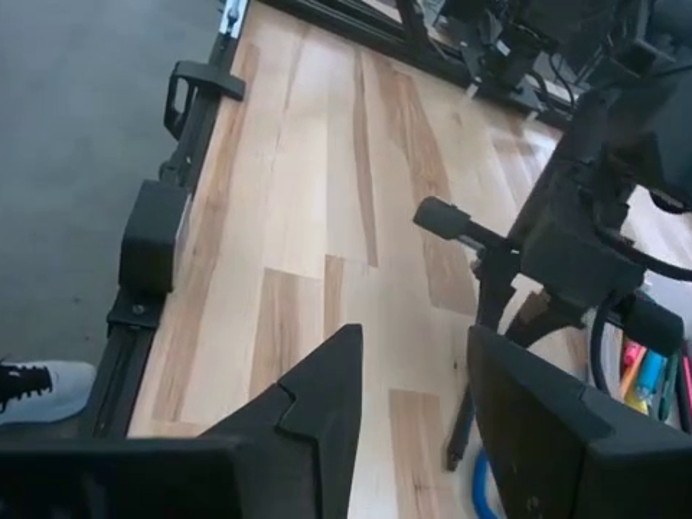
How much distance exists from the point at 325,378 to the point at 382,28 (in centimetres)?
64.6

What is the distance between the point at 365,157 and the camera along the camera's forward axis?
453 millimetres

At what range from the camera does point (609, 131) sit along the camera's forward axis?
0.795 feet

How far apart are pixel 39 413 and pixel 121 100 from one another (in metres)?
1.119

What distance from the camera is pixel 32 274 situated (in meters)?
1.134

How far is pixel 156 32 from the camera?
1954 mm

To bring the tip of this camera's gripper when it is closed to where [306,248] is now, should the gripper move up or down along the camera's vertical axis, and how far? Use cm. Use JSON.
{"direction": "up", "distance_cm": 2.7}

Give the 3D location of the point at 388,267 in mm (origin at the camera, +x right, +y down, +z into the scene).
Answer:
(34, 6, 369)

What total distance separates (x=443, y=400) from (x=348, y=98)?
0.342m

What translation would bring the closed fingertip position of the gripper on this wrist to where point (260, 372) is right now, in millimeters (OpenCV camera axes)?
(-66, 46, 164)

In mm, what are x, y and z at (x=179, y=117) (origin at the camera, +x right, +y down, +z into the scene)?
(-147, -126, 423)

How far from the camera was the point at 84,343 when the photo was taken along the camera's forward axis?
1.075 m

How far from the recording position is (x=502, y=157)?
0.569 m

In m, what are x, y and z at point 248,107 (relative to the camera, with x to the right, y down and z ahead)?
(-0.088, -0.138, 0.430)

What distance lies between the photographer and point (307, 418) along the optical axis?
0.208 feet

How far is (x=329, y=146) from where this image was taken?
441mm

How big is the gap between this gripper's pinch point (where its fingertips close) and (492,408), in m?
0.026

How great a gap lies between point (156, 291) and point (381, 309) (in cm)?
15.1

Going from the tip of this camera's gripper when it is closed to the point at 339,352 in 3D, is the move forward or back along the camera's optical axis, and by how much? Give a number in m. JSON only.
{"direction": "back", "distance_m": 0.020}

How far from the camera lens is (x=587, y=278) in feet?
0.836

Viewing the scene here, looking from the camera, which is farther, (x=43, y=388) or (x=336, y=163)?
(x=43, y=388)

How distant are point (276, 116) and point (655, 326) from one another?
1.141ft

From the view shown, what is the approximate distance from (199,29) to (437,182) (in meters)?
2.005

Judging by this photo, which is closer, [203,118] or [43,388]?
[203,118]

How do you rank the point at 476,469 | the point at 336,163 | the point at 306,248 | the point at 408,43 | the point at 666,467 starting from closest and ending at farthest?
1. the point at 666,467
2. the point at 476,469
3. the point at 306,248
4. the point at 336,163
5. the point at 408,43

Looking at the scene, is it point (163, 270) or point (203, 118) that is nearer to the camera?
point (163, 270)

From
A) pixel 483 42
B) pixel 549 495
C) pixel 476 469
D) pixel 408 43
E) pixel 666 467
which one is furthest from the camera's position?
pixel 483 42
